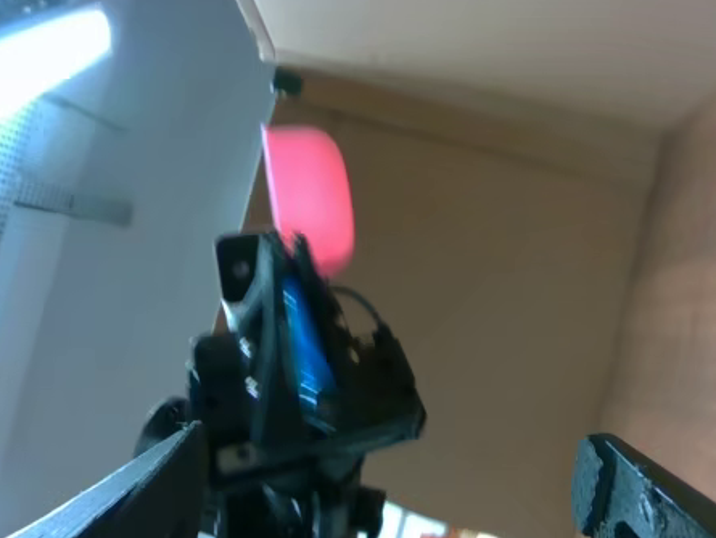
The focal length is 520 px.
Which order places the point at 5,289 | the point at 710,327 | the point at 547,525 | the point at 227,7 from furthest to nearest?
1. the point at 227,7
2. the point at 5,289
3. the point at 547,525
4. the point at 710,327

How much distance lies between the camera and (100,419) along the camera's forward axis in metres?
2.450

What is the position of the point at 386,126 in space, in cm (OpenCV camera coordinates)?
(5.8, -27.4, 99.9)

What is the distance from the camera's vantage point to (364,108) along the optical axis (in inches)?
39.93

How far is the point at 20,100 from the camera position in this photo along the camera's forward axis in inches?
69.08

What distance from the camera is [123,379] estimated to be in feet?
8.015

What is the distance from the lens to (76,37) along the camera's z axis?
190.6cm

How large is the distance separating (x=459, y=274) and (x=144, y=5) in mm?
2333

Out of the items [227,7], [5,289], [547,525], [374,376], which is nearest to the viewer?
[374,376]

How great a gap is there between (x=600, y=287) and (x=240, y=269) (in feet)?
2.585

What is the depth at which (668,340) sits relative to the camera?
0.698m

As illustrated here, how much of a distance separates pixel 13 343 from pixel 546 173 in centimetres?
241.8

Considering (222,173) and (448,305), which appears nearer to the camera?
(448,305)

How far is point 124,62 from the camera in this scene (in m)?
2.510

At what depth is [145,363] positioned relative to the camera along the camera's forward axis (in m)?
2.430

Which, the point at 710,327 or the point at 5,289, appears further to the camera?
the point at 5,289

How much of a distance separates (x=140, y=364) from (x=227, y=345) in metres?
2.401

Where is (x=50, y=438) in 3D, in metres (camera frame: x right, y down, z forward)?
(-1.393, 0.773, 2.481)

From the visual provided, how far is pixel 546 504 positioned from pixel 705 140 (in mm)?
646

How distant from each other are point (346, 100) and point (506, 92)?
0.308m

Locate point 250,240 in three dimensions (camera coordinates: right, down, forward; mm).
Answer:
(-57, -15, 286)

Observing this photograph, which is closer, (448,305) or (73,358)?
(448,305)

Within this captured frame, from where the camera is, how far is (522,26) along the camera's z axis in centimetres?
73.5
